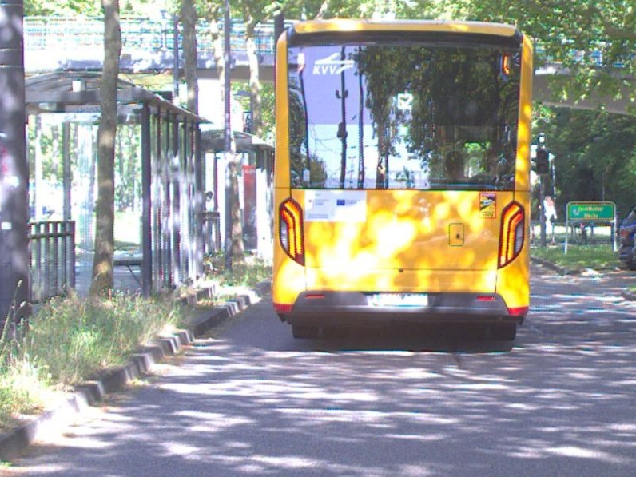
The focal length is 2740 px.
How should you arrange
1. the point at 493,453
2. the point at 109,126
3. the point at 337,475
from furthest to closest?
the point at 109,126 → the point at 493,453 → the point at 337,475

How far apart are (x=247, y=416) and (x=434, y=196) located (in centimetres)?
792

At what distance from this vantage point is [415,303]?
2631 centimetres

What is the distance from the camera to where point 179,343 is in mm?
24838

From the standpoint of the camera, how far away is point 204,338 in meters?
27.6

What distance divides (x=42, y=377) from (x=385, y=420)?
2271 mm

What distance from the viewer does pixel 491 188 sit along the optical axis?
2613 cm

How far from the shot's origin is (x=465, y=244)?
26130mm

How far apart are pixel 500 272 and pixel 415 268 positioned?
813 millimetres

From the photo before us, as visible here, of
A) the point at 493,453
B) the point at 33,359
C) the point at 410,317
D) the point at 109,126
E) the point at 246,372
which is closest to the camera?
the point at 493,453

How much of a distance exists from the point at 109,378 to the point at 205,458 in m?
4.52

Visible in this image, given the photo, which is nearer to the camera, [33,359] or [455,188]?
[33,359]

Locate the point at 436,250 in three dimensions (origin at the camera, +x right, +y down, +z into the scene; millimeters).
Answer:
(1138, 115, 26169)

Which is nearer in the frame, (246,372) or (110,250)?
(246,372)

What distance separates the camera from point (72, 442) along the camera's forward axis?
53.7 feet

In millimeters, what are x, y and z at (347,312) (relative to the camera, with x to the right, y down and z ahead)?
(296, 720, 26991)

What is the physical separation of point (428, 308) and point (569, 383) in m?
4.79

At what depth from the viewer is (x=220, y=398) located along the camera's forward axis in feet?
65.8

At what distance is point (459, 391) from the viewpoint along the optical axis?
68.6ft

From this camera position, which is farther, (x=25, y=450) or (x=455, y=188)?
(x=455, y=188)

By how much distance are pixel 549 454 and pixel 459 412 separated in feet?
9.32

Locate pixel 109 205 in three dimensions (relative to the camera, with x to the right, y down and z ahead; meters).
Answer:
(-2.45, -0.38, 32.33)

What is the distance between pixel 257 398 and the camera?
66.0ft
